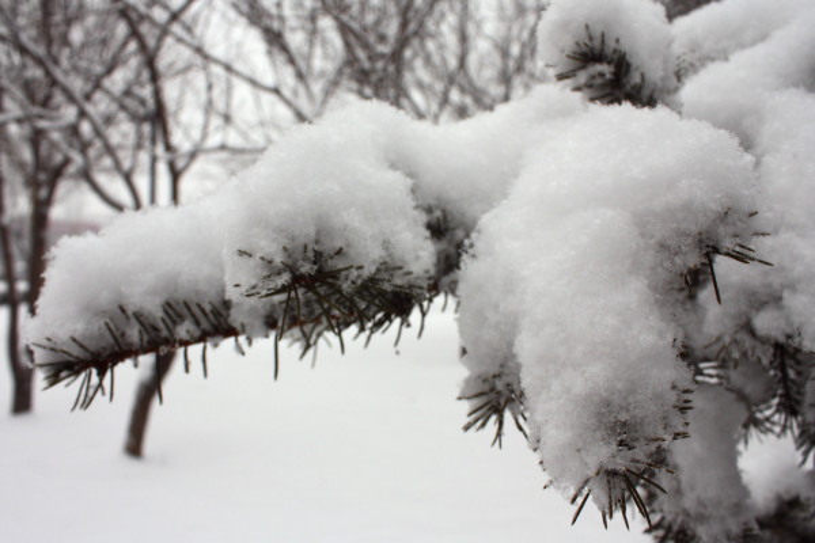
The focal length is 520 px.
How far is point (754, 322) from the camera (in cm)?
86.5
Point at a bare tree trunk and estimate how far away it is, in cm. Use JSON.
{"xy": [146, 403], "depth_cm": 347.0}
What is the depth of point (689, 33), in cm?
125.3
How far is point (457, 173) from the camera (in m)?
0.960
